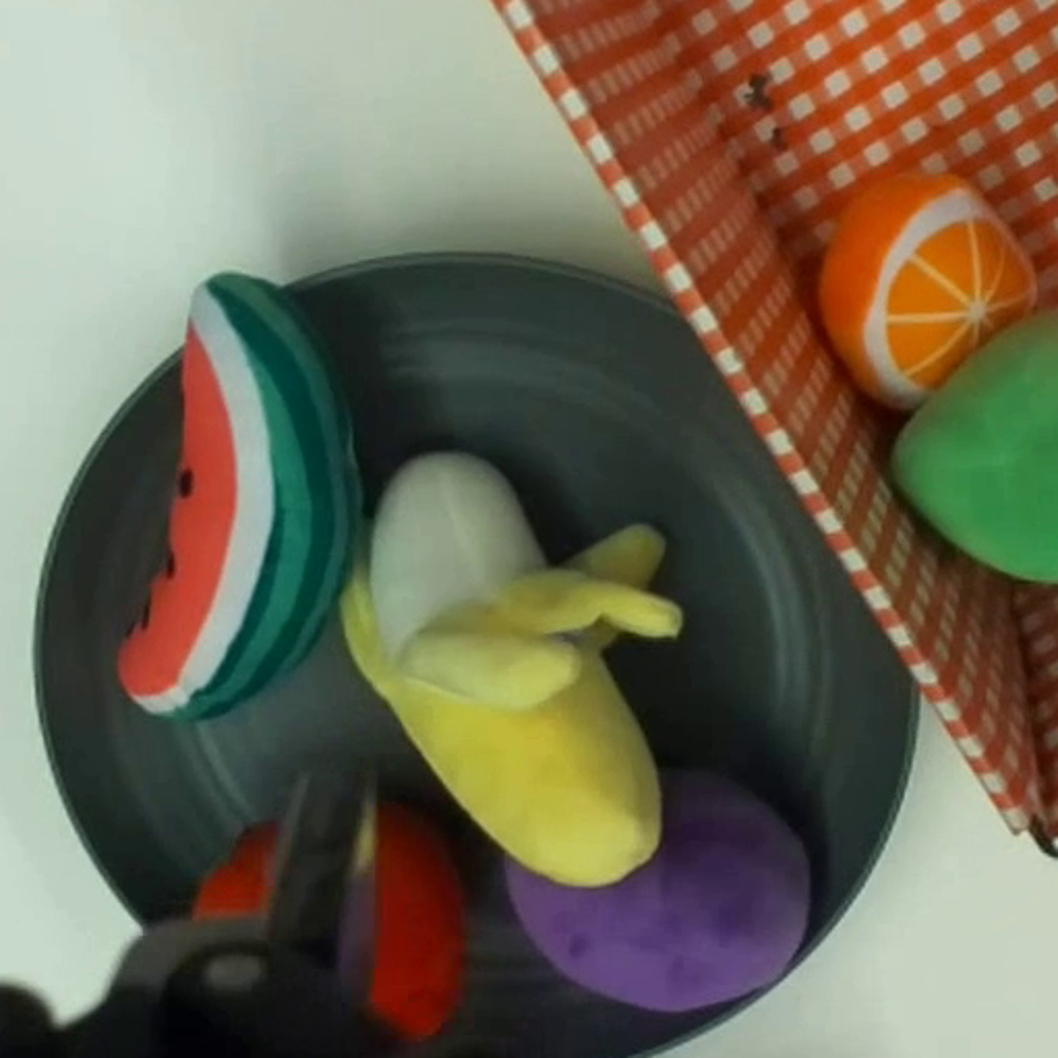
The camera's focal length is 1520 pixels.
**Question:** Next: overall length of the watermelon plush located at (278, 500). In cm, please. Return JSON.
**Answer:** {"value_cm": 11.4}

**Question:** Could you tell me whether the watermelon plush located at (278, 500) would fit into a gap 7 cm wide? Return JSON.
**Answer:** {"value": true}

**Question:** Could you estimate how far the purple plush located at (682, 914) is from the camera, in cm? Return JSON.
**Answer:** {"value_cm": 40.9}

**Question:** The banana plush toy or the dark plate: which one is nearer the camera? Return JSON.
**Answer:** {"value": "banana plush toy"}

